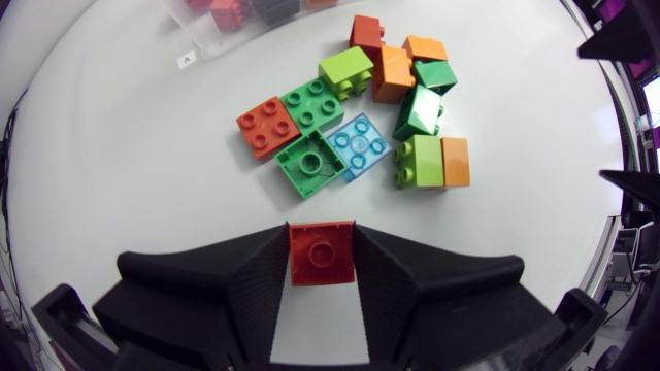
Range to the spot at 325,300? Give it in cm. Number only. 14.3
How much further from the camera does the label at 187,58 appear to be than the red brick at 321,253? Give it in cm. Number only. 6.4
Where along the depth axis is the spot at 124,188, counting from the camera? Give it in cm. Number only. 15.0
